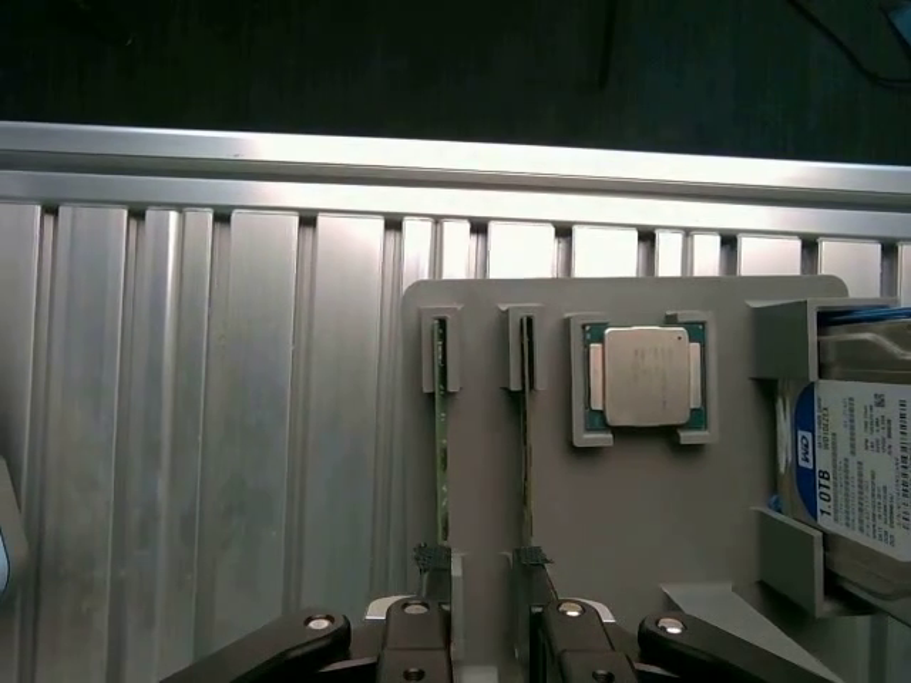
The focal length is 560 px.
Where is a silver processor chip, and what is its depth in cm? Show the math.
Location: (646, 359)
Edge pixels: (647, 327), (647, 426)
Span in the image = 426 - 327 = 99 px
True span ~ 4.2 cm
Depth = focal length * true span / span in the image = 560 * 4.2 / 99 = 23.8 cm
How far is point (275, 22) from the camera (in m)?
1.12
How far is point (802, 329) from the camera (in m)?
0.22
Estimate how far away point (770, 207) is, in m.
0.27
